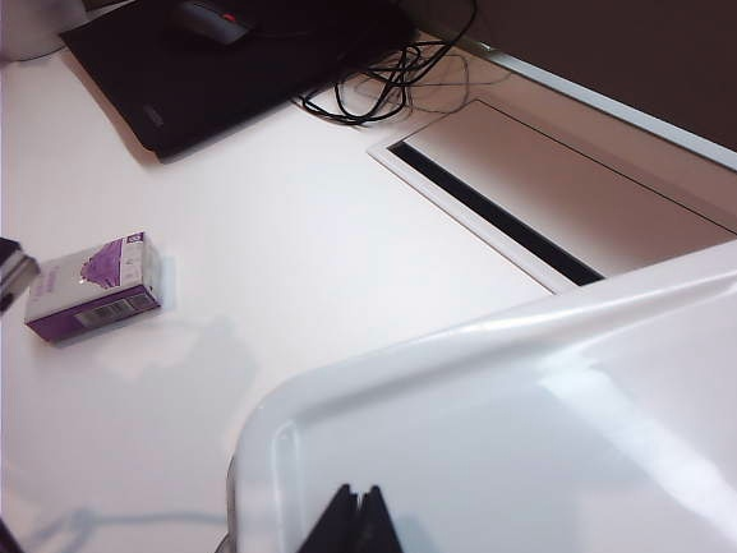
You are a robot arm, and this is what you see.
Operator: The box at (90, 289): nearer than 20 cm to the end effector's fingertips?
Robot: no
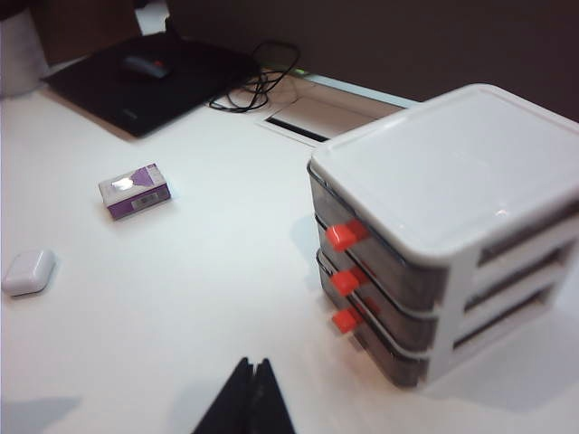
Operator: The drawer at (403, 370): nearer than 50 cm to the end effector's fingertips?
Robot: yes
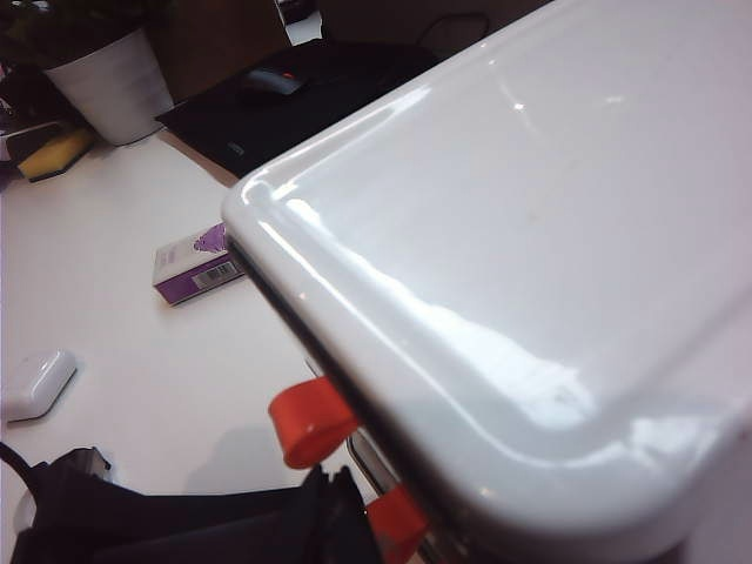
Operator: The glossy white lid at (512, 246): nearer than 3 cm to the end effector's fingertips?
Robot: no
